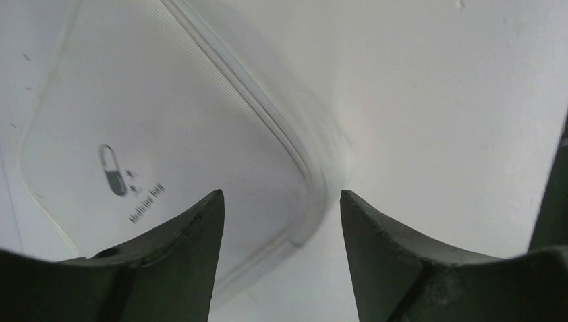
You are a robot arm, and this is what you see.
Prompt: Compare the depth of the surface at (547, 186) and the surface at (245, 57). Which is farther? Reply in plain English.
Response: My answer is the surface at (245, 57).

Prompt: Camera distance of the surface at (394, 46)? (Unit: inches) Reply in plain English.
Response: Its depth is about 8.3 in.

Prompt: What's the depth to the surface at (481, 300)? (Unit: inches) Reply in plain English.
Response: I'd estimate 1.8 in.

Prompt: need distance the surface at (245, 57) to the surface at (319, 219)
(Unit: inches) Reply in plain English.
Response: Roughly 6.3 in in a straight line.

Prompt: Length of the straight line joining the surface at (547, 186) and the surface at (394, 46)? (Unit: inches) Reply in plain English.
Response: Around 5.6 in, point to point.

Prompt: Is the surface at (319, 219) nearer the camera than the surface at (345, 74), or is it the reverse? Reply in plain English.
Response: Should be the surface at (345, 74).

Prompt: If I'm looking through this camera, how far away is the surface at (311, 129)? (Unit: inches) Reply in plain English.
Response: The depth is 9.9 in.

